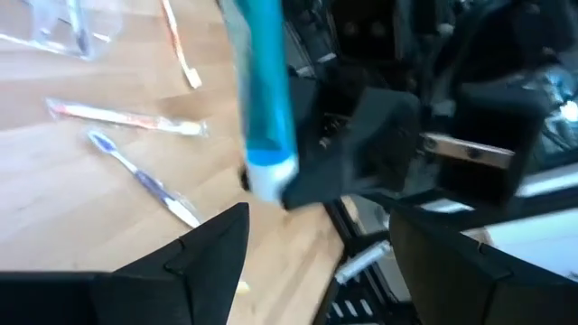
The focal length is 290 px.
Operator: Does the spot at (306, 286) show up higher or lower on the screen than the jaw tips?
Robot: Lower
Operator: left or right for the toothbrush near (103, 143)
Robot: left
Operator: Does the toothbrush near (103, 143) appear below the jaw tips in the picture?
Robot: No
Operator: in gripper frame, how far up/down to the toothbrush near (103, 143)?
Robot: 1.5 inches down
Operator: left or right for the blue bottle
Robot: left
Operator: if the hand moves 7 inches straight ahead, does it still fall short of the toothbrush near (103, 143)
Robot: Yes
